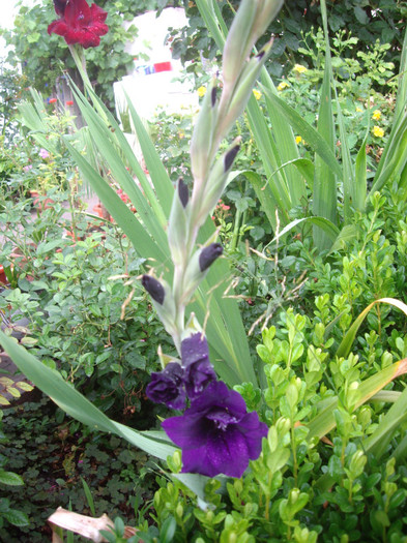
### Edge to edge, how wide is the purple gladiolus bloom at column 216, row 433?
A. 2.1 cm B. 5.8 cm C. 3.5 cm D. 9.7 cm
D

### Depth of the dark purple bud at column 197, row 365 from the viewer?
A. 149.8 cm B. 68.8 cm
B

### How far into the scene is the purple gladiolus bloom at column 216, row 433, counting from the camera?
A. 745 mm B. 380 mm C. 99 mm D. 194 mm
A

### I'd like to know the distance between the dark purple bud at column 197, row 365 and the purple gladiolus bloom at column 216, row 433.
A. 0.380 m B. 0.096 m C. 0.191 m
B

